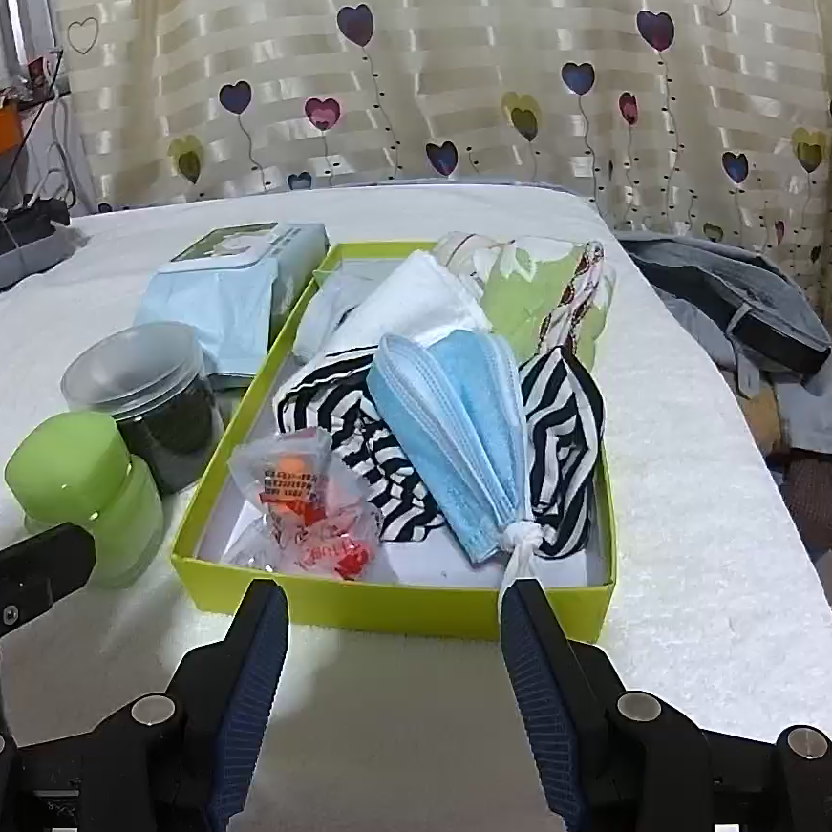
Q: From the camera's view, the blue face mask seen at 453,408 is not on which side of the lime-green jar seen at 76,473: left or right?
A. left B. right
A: A
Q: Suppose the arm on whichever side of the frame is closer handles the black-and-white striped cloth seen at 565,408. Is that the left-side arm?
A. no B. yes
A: A
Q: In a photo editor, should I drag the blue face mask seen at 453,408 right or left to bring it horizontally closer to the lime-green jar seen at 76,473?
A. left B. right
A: A
